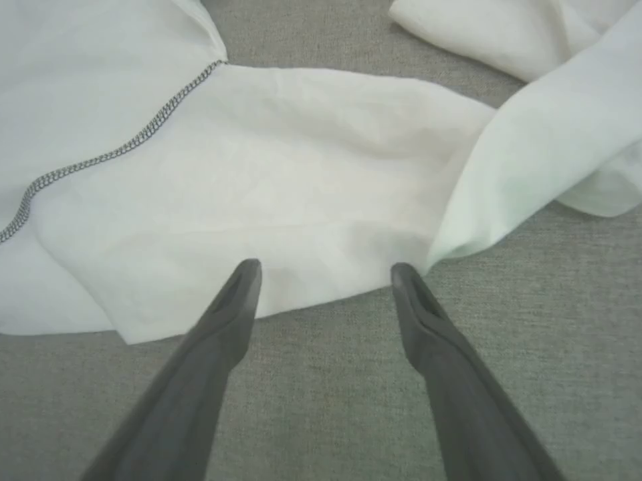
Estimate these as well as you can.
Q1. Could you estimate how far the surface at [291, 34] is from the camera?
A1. 167 millimetres.

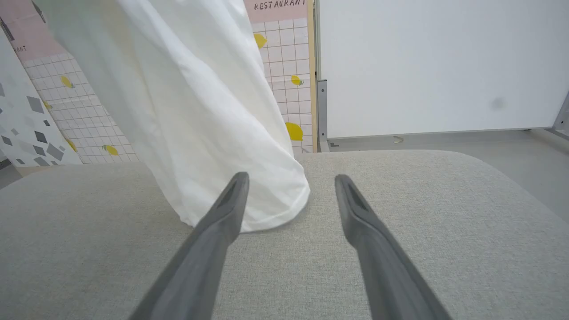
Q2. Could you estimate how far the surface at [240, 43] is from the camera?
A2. 196 millimetres.

